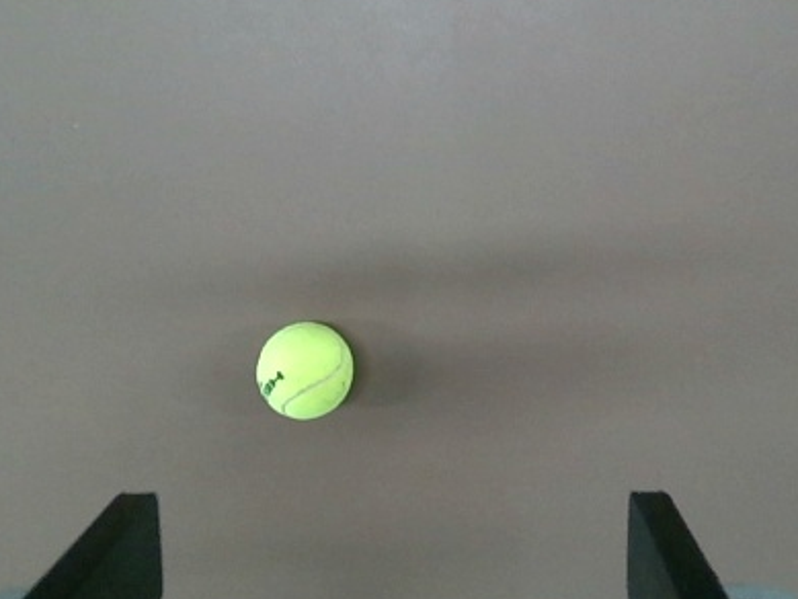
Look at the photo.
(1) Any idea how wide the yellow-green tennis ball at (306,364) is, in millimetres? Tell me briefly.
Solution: The span of the yellow-green tennis ball at (306,364) from edge to edge is 64 millimetres.
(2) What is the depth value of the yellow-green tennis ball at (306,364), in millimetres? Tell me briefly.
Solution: From the lens, the yellow-green tennis ball at (306,364) is about 536 millimetres away.
